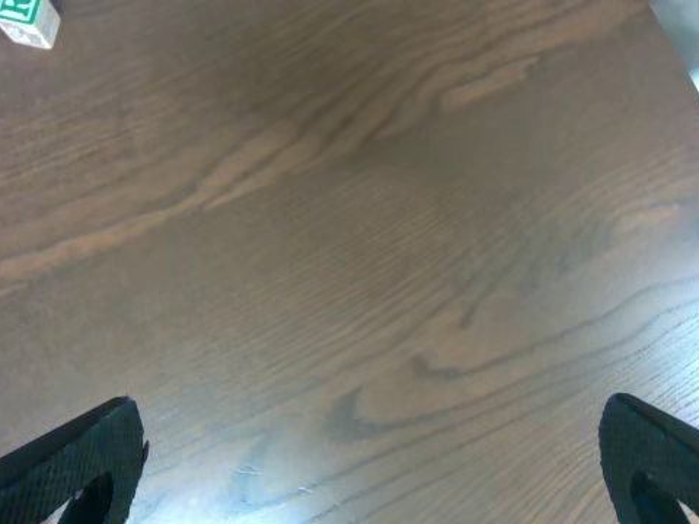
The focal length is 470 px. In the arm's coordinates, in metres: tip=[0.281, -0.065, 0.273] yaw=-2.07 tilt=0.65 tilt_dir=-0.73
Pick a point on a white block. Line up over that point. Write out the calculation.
White block: pixel (26, 34)
Going straight down, the gripper lands at: (300, 377)
Gap right in the picture ≈ -0.221 m
Gap up in the picture ≈ 0.254 m
Picture right, in the arm's axes = (cos(yaw), sin(yaw)) = (cos(-2.07), sin(-2.07)) = (-0.479, -0.878)
Picture up, in the arm's axes = (-sin(yaw), cos(yaw)) = (0.878, -0.479)
Move = gap right × picture right + gap up × picture up = -0.221 × (-0.479, -0.878) + 0.254 × (0.878, -0.479) = (0.329, 0.072) m
Target = tip + move = (0.281, -0.065) + (0.329, 0.072) = (0.610, 0.007) m
Length of the move = √(0.329² + 0.072²) = 0.337 m
Lined up before the move (within 0.02 m)? 0.337 ≥ 0.02, so no
